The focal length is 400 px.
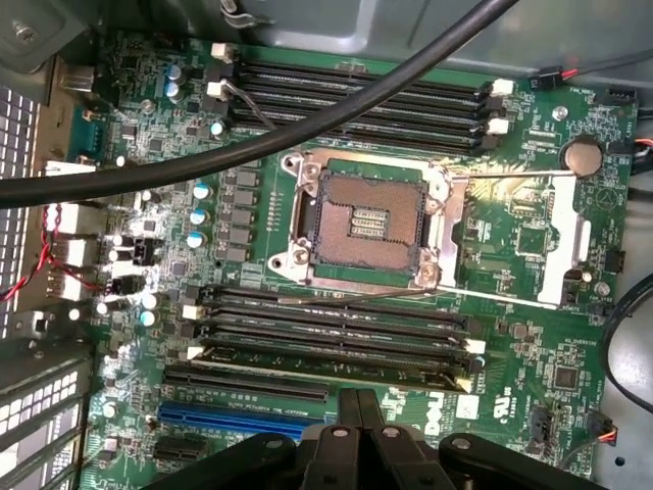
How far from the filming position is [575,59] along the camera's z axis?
0.659 ft

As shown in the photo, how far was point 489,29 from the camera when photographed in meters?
0.186

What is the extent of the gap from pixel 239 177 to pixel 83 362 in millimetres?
131

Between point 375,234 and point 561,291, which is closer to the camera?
point 561,291

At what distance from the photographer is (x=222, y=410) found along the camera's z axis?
22.0 cm

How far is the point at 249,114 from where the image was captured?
0.725 feet

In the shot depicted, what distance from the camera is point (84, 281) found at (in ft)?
0.689

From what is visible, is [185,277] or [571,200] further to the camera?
[185,277]

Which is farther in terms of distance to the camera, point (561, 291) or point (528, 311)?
point (528, 311)

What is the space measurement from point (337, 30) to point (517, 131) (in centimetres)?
11.4

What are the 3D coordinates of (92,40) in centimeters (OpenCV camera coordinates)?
(-12.8, -11.5, 21.8)

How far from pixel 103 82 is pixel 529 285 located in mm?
254

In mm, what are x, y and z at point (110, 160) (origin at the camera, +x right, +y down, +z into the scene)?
(-120, -50, 223)

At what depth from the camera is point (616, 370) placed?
0.235 metres

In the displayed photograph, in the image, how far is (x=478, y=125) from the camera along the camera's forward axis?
217 millimetres

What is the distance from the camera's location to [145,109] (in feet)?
0.728

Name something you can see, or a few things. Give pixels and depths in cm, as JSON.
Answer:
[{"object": "white end clip", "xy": [474, 348], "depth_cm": 20.6}]

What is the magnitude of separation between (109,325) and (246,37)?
0.177 meters
